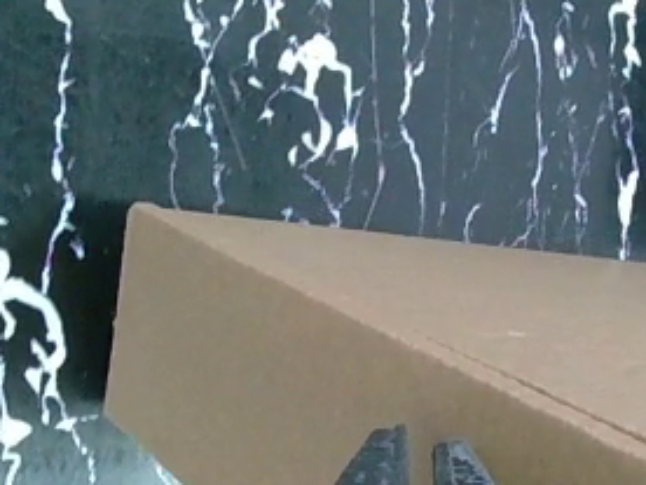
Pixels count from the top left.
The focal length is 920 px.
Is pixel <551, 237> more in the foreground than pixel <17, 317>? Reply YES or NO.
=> NO
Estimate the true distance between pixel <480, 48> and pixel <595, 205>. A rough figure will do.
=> 10 centimetres
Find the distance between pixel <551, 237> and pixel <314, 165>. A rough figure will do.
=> My estimate is 13 centimetres.
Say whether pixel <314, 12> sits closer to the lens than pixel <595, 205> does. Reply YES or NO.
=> YES
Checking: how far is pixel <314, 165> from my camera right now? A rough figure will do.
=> The depth is 32 centimetres.
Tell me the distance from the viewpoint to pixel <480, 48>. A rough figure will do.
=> Approximately 37 centimetres.
